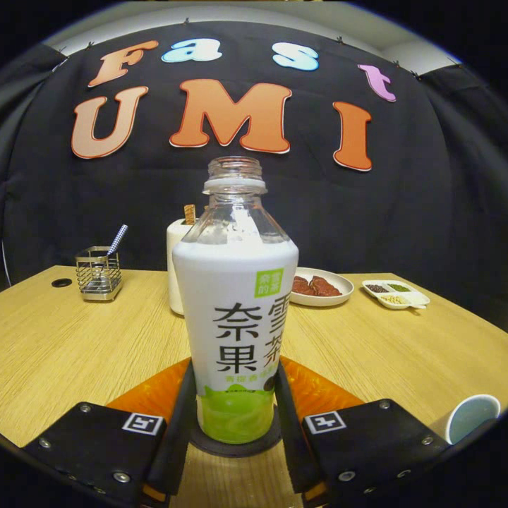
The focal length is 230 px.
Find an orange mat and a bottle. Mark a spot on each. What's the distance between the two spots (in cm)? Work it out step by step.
Orange mat: at (321, 392), depth: about 9.1 cm
Bottle: at (235, 303), depth: about 8.7 cm
Difference across the image: about 7.0 cm
Depth difference = 9.1 - 8.7 = 0.4 cm
Straight-line distance = sqrt(difference across the image^2 + depth difference^2) = sqrt(7.0^2 + 0.4^2) = 7.0 cm
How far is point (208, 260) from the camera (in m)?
0.083
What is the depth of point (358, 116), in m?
0.558
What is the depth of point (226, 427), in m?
0.109
